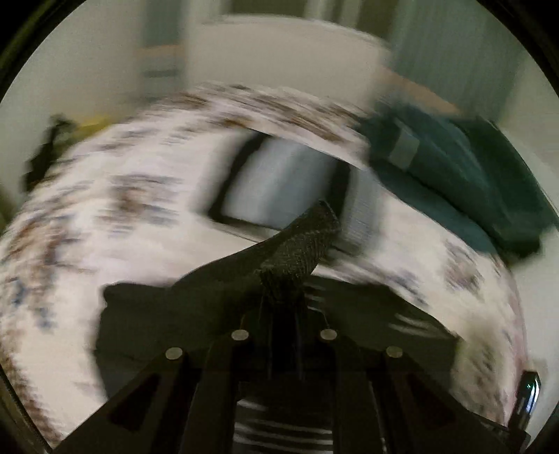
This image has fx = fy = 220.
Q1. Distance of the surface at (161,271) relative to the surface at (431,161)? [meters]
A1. approx 0.62 m

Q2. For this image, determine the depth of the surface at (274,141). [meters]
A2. That's 0.39 m.

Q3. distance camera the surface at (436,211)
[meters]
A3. Around 0.45 m.

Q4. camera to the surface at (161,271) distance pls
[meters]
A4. It's 0.28 m away.

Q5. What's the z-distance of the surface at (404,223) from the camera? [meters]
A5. Around 0.43 m.

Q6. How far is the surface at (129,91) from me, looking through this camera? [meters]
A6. Approximately 1.20 m.

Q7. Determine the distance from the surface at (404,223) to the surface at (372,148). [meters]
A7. About 0.22 m, straight-line.

